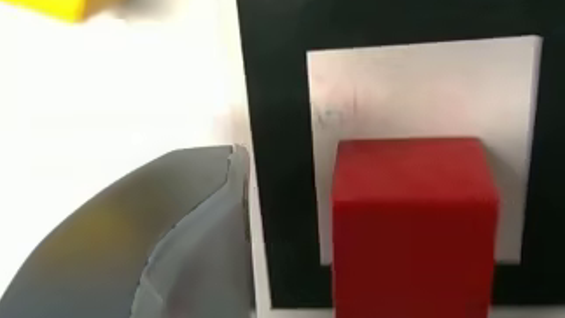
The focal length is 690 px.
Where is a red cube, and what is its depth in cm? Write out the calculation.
Pixel: (413, 201)
Edges: (333, 234), (494, 234)
Span in the image = 494 − 333 = 161 px
Physical span ≈ 3.9 cm
Distance = focal length × physical span / span in the image = 690 × 3.9 / 161 = 16.7 cm
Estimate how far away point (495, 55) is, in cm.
18.3
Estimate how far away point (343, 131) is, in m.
0.200
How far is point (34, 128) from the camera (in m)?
0.215
